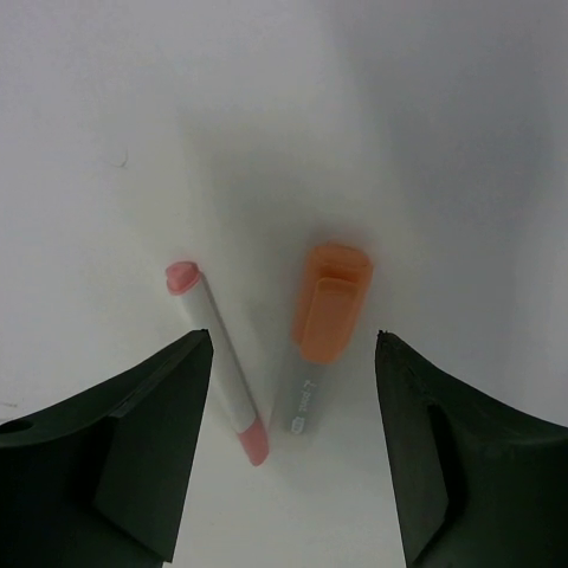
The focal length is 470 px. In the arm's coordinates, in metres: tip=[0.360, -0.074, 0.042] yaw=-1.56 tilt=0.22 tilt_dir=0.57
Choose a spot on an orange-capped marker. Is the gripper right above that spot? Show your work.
Orange-capped marker: pixel (324, 326)
Going straight down, the gripper lands at: (299, 295)
Error right in the picture ≈ 0.010 m
Error up in the picture ≈ -0.010 m
Picture right, in the arm's axes = (cos(yaw), sin(yaw)) = (cos(-1.56), sin(-1.56)) = (0.011, -1.000)
Picture up, in the arm's axes = (-sin(yaw), cos(yaw)) = (1.000, 0.011)
Move = error right × picture right + error up × picture up = 0.010 × (0.011, -1.000) + (-0.010) × (1.000, 0.011) = (-0.010, -0.010) m
Goal = tip + move = (0.360, -0.074) + (-0.010, -0.010) = (0.350, -0.084) m
Length of the move = √((-0.010)² + (-0.010)²) = 0.014 m
Lined up (within 0.02 m)? 0.014 < 0.02, so yes
